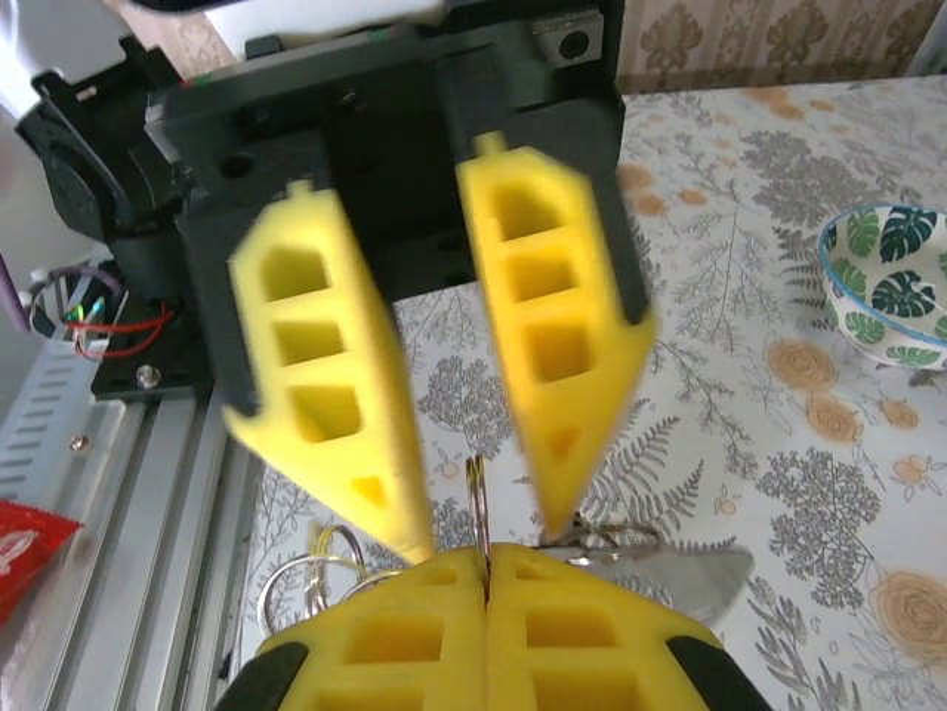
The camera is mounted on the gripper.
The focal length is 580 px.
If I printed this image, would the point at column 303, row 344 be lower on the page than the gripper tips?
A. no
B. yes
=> A. no
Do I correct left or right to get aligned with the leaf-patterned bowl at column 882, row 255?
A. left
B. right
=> B. right
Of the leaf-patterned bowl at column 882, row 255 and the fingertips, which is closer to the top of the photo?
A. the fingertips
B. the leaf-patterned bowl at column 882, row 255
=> B. the leaf-patterned bowl at column 882, row 255
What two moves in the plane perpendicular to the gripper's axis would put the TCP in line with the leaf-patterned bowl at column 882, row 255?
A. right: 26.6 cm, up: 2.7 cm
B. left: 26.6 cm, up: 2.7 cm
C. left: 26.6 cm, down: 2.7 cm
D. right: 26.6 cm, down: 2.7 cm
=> D. right: 26.6 cm, down: 2.7 cm
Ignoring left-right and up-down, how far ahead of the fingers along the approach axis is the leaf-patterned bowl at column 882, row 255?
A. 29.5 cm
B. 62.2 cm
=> A. 29.5 cm
